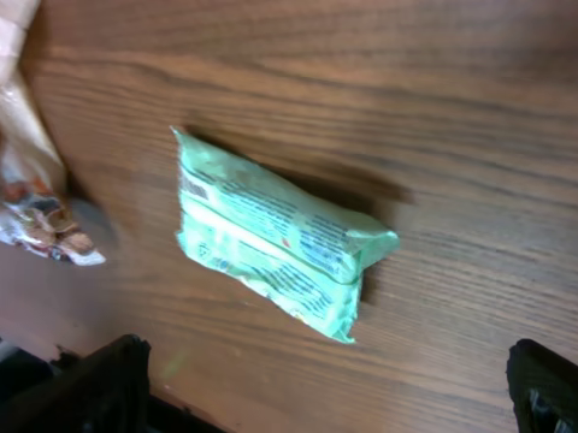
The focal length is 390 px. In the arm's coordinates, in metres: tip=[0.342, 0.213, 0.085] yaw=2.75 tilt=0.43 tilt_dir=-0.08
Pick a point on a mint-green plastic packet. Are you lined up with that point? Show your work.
Mint-green plastic packet: pixel (265, 233)
Going straight down, the gripper lands at: (427, 188)
Offset right in the picture: about -0.070 m
Offset up in the picture: about -0.029 m
Picture right, in the arm's axes = (cos(yaw), sin(yaw)) = (cos(2.75), sin(2.75)) = (-0.924, 0.382)
Picture up, in the arm's axes = (-sin(yaw), cos(yaw)) = (-0.382, -0.924)
Move = offset right * picture right + offset up * picture up = -0.070 * (-0.924, 0.382) + (-0.029) * (-0.382, -0.924) = (0.076, 0.000) m
Goal = tip + move = (0.342, 0.213) + (0.076, 0.000) = (0.418, 0.213) m
Distance to move = sqrt(0.076^2 + 0.000^2) = 0.076 m
Lined up (within 0.02 m)? 0.076 >= 0.02, so no
